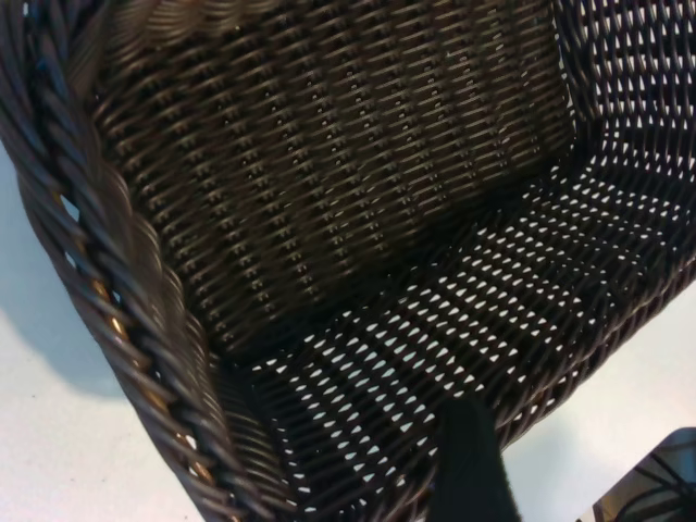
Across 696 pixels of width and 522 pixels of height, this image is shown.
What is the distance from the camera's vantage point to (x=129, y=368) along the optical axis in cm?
14.3

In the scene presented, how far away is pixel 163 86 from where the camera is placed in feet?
0.66

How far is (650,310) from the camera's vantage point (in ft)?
0.76

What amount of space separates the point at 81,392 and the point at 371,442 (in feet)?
0.36

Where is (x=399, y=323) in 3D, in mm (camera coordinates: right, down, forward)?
(20, 33, 245)

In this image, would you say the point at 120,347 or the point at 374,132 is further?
the point at 374,132

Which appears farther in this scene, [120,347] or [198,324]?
[198,324]

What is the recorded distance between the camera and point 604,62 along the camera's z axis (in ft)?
0.96

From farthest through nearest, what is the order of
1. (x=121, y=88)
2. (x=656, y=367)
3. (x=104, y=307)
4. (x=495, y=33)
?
(x=656, y=367) > (x=495, y=33) > (x=121, y=88) > (x=104, y=307)

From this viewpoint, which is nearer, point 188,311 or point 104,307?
point 104,307

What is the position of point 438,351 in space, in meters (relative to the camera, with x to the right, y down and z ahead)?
(0.034, 0.042, 0.228)

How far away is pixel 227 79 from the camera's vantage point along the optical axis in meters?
0.21

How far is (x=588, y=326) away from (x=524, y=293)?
0.03 m

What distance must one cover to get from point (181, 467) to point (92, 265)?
5.7cm

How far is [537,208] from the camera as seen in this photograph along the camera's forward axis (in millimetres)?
288

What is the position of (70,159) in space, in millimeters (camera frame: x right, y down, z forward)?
(-67, -21, 135)

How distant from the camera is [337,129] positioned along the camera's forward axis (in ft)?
0.79

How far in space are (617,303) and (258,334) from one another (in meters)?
0.15

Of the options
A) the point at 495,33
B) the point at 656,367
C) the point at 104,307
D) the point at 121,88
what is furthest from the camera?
the point at 656,367

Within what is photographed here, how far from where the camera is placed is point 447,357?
224 mm

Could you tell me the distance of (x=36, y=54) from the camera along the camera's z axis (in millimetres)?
136

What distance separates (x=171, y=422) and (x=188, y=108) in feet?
0.37

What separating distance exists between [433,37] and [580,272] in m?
0.12
